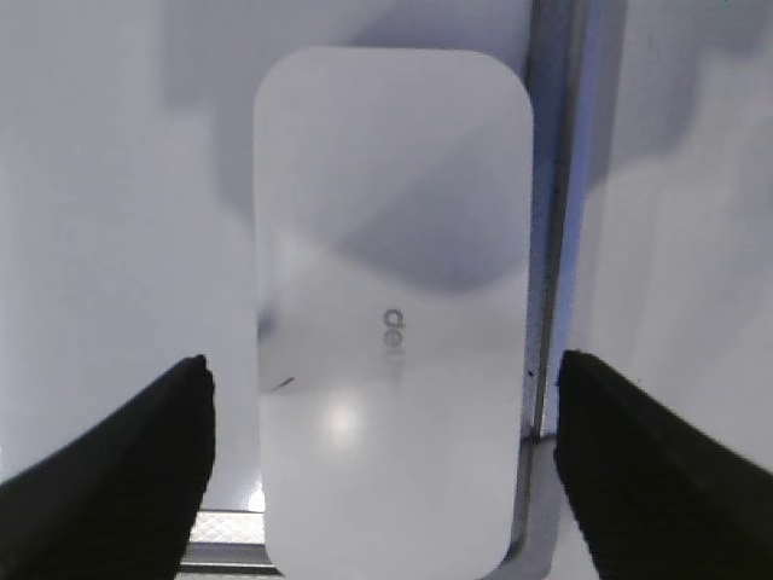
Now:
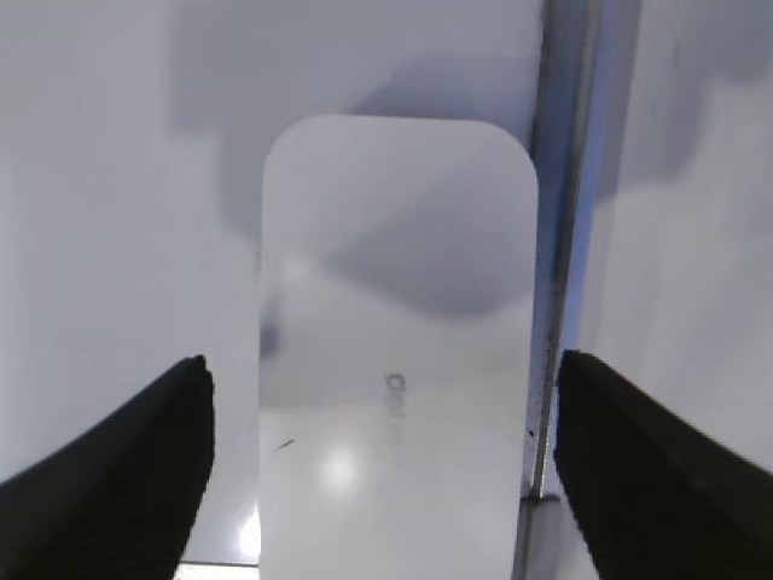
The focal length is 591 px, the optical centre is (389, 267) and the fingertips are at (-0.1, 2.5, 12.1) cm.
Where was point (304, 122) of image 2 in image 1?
[298, 60]
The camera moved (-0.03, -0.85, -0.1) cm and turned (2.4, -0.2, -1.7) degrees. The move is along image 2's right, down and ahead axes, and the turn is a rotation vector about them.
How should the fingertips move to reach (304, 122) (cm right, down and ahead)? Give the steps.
In image 1: (298, 60)
Lens distortion: small
With the camera's turn undone = (298, 60) rotated by (-2.4, 0.2, 1.7) degrees = (307, 85)
Disparity in y = 85 − 122 = -37 px
Pixels from centre = 85 − 267 = -182 px
Depth = (focal length × move down − pixels from centre × move ahead) / disparity = (591 × (-0.85) − (-182) × (-0.1)) / (-37) = (-502.35 − 18.2) / (-37) = -520.55 / (-37) = 14.1 cm
Right of the camera = (x − centre x) × depth / focal length = (304 − 389) × 14.1 / 591 = -2.0 cm
Down from the camera = (y − centre y) × depth / focal length = (122 − 267) × 14.1 / 591 = -3.5 cm
From the fingertips = (right, down, depth) − fingertips = (-2.0, -3.5, 14.1) − (-0.1, 2.5, 12.1) = (-1.9, -6.0, 2.0) cm
Between the fingers? no
